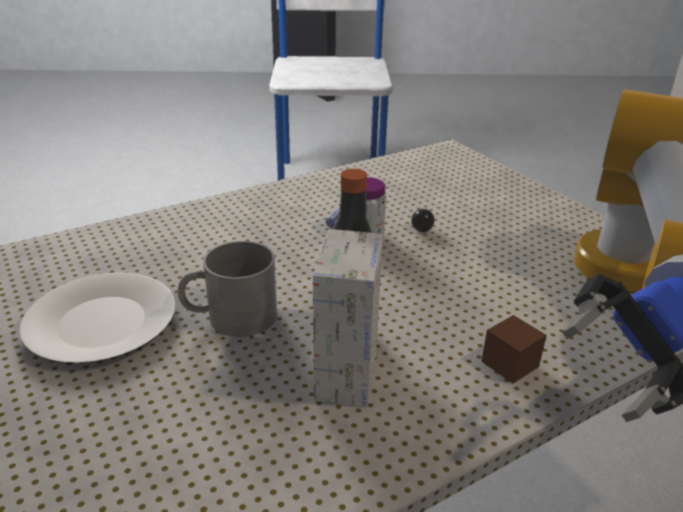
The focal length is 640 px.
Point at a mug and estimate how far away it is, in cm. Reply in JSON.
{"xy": [236, 296], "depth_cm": 79.9}
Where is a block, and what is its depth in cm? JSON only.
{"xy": [513, 348], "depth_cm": 74.6}
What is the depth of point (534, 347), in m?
0.760
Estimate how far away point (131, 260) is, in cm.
98.6
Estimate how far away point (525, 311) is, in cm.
89.1
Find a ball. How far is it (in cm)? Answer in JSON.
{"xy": [423, 220], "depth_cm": 105.2}
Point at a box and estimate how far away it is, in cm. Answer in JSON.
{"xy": [346, 316], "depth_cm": 66.5}
